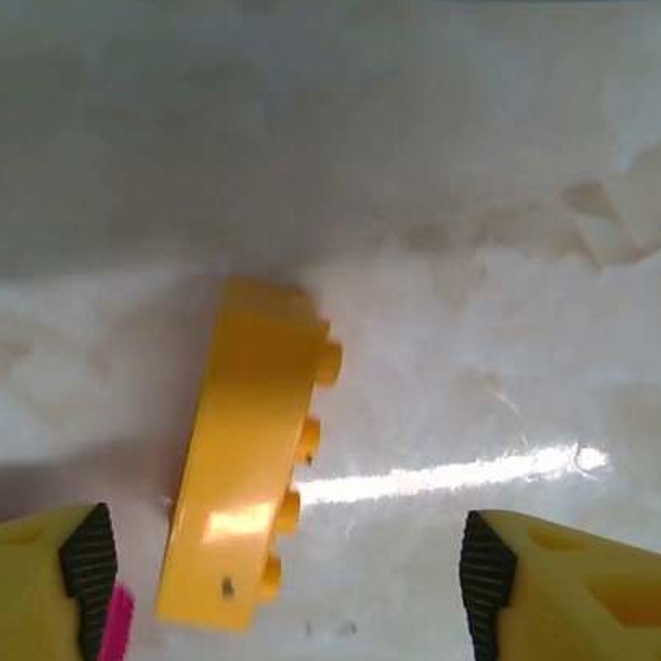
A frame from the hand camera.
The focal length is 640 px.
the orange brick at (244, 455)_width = 0.020 m
